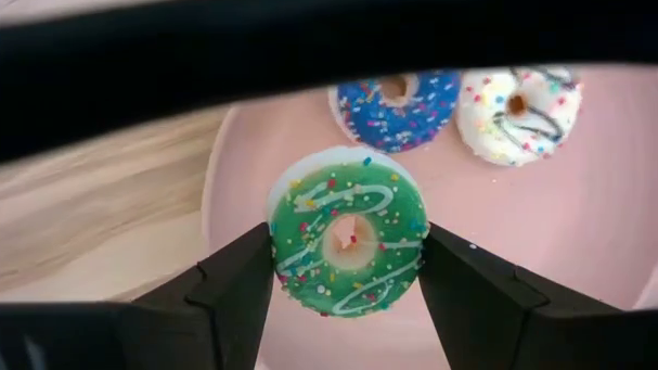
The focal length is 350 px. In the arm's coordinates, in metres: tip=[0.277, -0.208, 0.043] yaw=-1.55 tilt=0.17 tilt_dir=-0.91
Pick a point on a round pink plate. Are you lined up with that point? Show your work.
Round pink plate: pixel (563, 213)
Spot straight below the gripper: (348, 240)
Gap right in the picture: about 0.126 m
Gap up in the picture: about -0.016 m, ignoring height (the point only appears above the landing spot because of the viewpoint)
Picture right, in the arm's axes = (cos(yaw), sin(yaw)) = (cos(-1.55), sin(-1.55)) = (0.021, -1.000)
Picture up, in the arm's axes = (-sin(yaw), cos(yaw)) = (1.000, 0.021)
Move = gap right * picture right + gap up * picture up = 0.126 * (0.021, -1.000) + (-0.016) * (1.000, 0.021) = (-0.013, -0.126) m
Target = tip + move = (0.277, -0.208) + (-0.013, -0.126) = (0.264, -0.334) m
Length of the move = sqrt((-0.013)^2 + (-0.126)^2) = 0.127 m
Lined up (within 0.02 m)? 0.127 >= 0.02, so no
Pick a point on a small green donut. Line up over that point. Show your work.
Small green donut: pixel (348, 190)
Spot straight below the gripper: (348, 240)
Gap right in the picture: about -0.003 m
Gap up in the picture: about 0.019 m
Picture right, in the arm's axes = (cos(yaw), sin(yaw)) = (cos(-1.55), sin(-1.55)) = (0.021, -1.000)
Picture up, in the arm's axes = (-sin(yaw), cos(yaw)) = (1.000, 0.021)
Move = gap right * picture right + gap up * picture up = -0.003 * (0.021, -1.000) + 0.019 * (1.000, 0.021) = (0.019, 0.003) m
Target = tip + move = (0.277, -0.208) + (0.019, 0.003) = (0.296, -0.205) m
Length of the move = sqrt(0.019^2 + 0.003^2) = 0.019 m
Already lined up (within 0.02 m)? 0.019 < 0.02, so yes
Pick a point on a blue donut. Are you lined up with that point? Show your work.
Blue donut: pixel (391, 124)
Spot straight below the gripper: (348, 240)
Gap right in the picture: about 0.029 m
Gap up in the picture: about 0.031 m
Picture right, in the arm's axes = (cos(yaw), sin(yaw)) = (cos(-1.55), sin(-1.55)) = (0.021, -1.000)
Picture up, in the arm's axes = (-sin(yaw), cos(yaw)) = (1.000, 0.021)
Move = gap right * picture right + gap up * picture up = 0.029 * (0.021, -1.000) + 0.031 * (1.000, 0.021) = (0.032, -0.028) m
Target = tip + move = (0.277, -0.208) + (0.032, -0.028) = (0.309, -0.236) m
Length of the move = sqrt(0.032^2 + (-0.028)^2) = 0.043 m
Lined up (within 0.02 m)? 0.043 >= 0.02, so no
